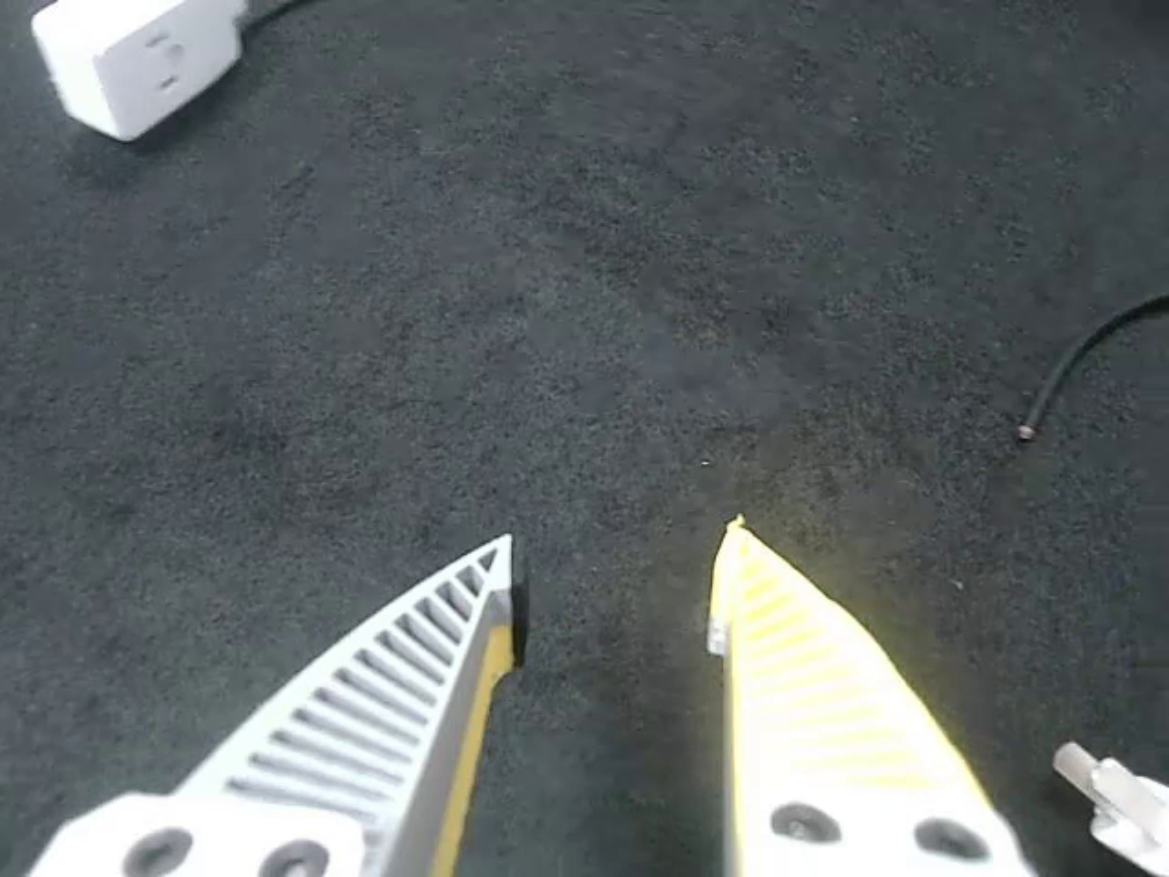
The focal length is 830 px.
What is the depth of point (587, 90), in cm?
24.2
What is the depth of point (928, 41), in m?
0.260
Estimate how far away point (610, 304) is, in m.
0.206
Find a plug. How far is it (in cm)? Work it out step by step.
Position in the image: (1115, 795)
Edges: (1096, 839), (1136, 775)
Apparent span = √((1136 − 1096)² + (839 − 775)²) = 75 px
Real span ≈ 1.4 cm
Depth = focal length × real span / apparent span = 830 × 1.4 / 75 = 15.5 cm
